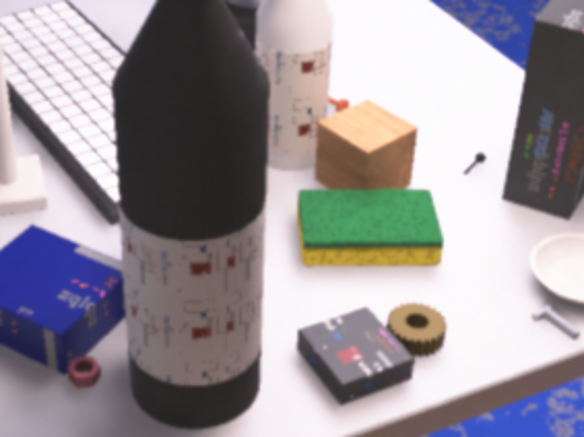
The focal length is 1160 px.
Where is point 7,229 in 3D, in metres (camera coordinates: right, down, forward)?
(-0.225, 0.009, 0.901)

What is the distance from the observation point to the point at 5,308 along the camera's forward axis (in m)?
0.77

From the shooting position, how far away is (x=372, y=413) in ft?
2.50

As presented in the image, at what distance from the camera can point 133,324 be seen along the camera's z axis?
714 mm

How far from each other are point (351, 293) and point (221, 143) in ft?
0.89

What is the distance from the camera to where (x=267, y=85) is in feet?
2.08

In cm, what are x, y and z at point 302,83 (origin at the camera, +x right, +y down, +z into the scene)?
(0.8, -10.8, 92.9)

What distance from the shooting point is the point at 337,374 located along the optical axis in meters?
0.76

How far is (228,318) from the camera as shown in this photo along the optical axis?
69.3cm

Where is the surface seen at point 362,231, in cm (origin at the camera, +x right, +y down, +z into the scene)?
(5.2, 1.0, 87.7)

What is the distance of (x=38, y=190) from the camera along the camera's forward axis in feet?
3.02

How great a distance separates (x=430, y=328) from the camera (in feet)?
2.65

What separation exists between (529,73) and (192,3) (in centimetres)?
37.2

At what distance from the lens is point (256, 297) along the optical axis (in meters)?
0.71
